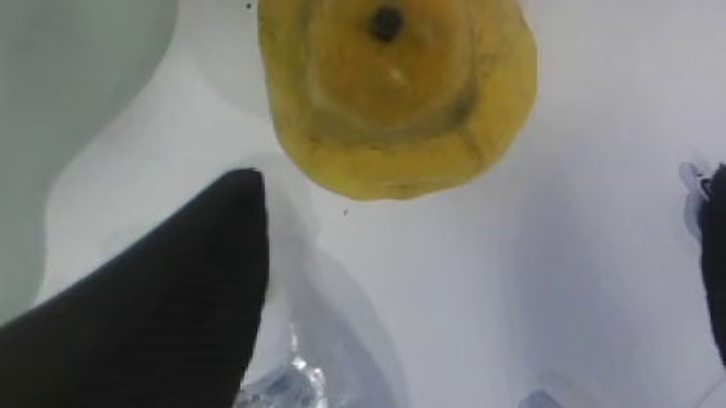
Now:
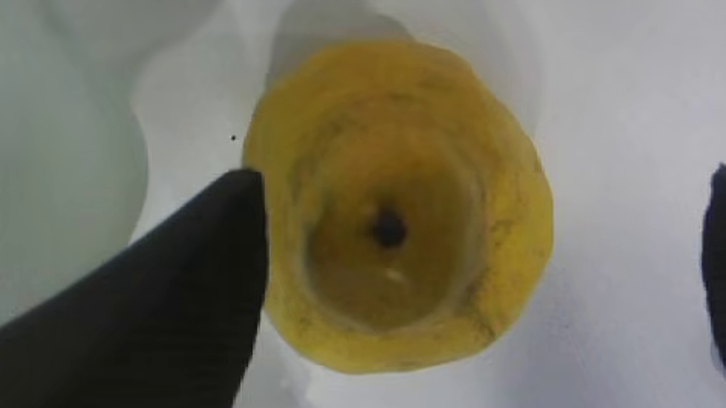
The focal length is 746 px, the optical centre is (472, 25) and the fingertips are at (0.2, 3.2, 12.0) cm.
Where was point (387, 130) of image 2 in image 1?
out of view
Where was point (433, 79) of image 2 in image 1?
out of view
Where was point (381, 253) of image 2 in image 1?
[381, 48]
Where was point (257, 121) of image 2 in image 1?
out of view
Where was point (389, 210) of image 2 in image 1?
[388, 8]
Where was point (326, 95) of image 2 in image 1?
out of view
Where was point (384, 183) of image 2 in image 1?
out of view
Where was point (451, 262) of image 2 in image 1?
[444, 63]
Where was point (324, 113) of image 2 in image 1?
out of view
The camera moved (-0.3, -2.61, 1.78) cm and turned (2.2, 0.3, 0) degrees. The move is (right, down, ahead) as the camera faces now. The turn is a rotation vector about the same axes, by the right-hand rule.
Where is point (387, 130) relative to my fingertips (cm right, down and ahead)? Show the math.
In image 1: out of view, so can't triangulate
Depth by eye: about 13.3 cm
Right of the camera = (x - centre x) * depth / focal length = (387 - 472) * 13.3 / 746 = -1.5 cm
Down from the camera = (y - centre y) * depth / focal length = (130 - 25) * 13.3 / 746 = 1.9 cm
From the fingertips = (right, down, depth) - fingertips = (-1.5, 1.9, 13.3) - (0.2, 3.2, 12.0) = (-1.7, -1.3, 1.3) cm
Between the fingers? no
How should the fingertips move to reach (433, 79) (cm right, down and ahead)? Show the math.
In image 1: out of view, so can't triangulate
Depth by eye: about 15.9 cm
Right of the camera = (x - centre x) * depth / focal length = (433 - 472) * 15.9 / 746 = -0.8 cm
Down from the camera = (y - centre y) * depth / focal length = (79 - 25) * 15.9 / 746 = 1.2 cm
From the fingertips = (right, down, depth) - fingertips = (-0.8, 1.2, 15.9) - (0.2, 3.2, 12.0) = (-1.0, -2.0, 3.9) cm
Between the fingers? no
